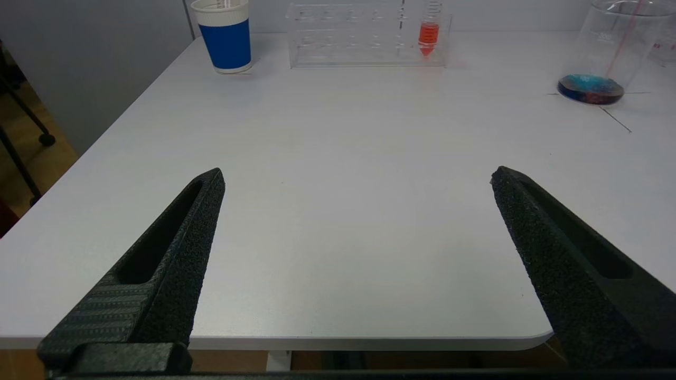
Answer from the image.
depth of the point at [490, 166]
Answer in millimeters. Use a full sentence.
The point at [490, 166] lies at roughly 326 millimeters from the camera.

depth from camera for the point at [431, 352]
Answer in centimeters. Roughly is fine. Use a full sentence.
The distance from the camera to the point at [431, 352] is 21 centimeters.

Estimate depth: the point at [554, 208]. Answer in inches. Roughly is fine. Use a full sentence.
Relative to the camera, the point at [554, 208] sits at a depth of 4 inches.

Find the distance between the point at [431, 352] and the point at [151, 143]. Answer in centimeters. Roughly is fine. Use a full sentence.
Taking depth into account, the point at [431, 352] and the point at [151, 143] are 34 centimeters apart.

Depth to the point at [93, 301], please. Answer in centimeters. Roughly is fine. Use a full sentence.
Relative to the camera, the point at [93, 301] sits at a depth of 7 centimeters.

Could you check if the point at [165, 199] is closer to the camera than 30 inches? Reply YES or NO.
YES

